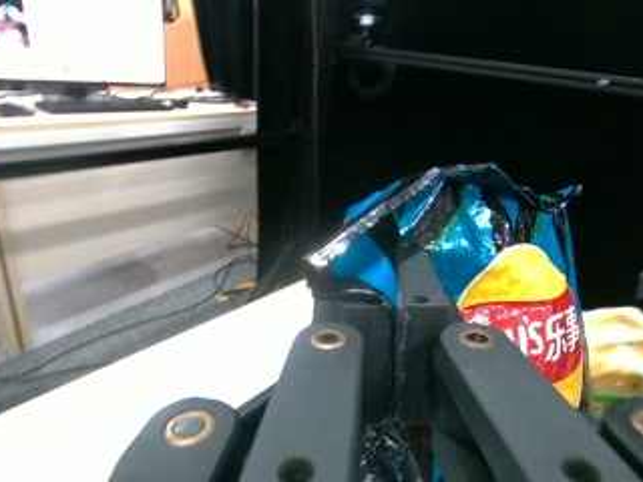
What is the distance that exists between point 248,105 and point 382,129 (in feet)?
2.31

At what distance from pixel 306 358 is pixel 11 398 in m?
1.57

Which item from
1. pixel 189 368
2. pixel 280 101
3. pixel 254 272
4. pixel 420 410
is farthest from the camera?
pixel 254 272

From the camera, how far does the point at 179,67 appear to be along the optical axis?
207.5cm

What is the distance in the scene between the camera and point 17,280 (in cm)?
137.8

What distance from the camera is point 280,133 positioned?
1.48m

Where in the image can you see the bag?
[491,292]

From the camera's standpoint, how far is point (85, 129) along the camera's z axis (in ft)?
4.20

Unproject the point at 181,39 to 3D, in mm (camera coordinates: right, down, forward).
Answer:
(-643, -934, 2029)

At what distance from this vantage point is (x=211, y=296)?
1.87 m

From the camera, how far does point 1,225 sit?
1290mm

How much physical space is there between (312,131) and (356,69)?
0.930ft

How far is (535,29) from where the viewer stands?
1.20 metres

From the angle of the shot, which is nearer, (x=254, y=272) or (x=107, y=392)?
(x=107, y=392)

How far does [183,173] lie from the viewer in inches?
69.39

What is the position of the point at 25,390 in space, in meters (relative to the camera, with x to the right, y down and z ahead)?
(-0.880, 0.445, 1.317)

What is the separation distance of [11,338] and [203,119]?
0.97 metres

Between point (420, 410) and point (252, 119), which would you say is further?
point (252, 119)
